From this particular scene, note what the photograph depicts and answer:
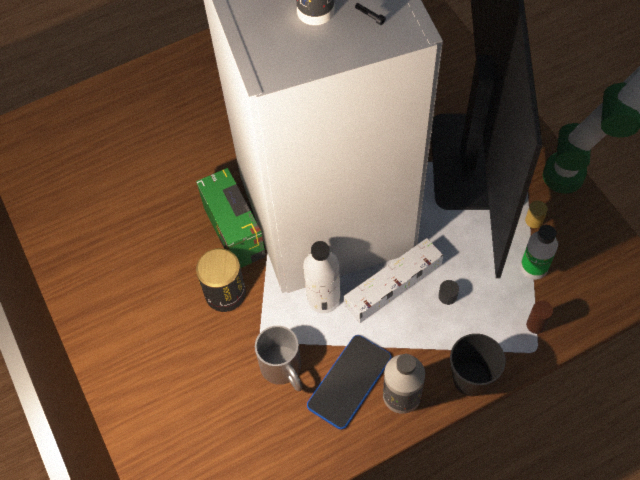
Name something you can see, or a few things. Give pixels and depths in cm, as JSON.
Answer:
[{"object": "mug", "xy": [279, 351], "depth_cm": 155.1}]

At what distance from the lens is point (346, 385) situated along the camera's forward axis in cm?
151.2

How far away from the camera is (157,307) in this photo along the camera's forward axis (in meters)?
1.604

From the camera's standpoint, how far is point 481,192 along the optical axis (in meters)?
1.684

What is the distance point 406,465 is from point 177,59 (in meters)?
1.053

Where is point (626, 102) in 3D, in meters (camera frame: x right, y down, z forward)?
(0.477, -0.214, 1.390)

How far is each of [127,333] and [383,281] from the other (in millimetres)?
462

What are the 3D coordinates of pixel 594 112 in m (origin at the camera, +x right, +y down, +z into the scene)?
(0.468, -0.217, 1.524)

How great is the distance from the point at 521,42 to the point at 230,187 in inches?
23.53

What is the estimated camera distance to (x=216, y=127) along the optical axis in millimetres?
1792

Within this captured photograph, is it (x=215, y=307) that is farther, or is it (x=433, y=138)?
(x=433, y=138)

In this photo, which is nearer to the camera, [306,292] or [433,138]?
[306,292]

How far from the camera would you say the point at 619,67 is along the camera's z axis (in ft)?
8.593

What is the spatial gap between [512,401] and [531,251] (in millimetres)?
718

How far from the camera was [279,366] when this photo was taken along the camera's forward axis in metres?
1.451

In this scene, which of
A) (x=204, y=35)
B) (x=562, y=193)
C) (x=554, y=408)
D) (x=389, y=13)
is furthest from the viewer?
(x=554, y=408)

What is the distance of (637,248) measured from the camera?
1627 millimetres

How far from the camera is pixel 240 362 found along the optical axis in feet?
5.078
